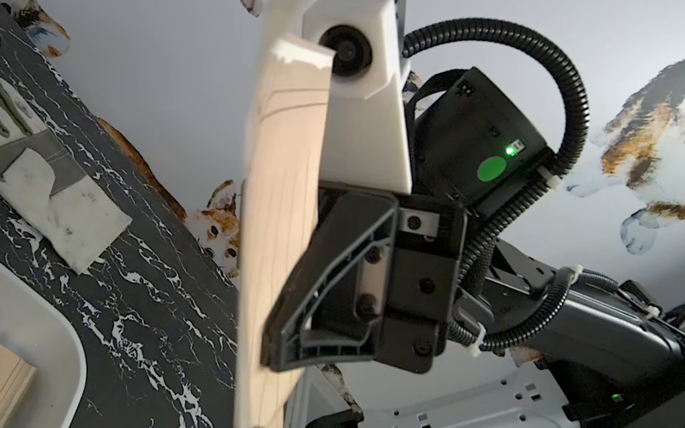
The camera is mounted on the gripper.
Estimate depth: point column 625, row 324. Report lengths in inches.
15.6 in
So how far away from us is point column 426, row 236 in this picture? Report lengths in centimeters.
20.1 cm
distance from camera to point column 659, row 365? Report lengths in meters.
0.426 m
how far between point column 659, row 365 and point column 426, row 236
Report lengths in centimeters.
32.6 cm
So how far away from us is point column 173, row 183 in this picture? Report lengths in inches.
28.7 in
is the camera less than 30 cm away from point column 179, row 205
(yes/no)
no
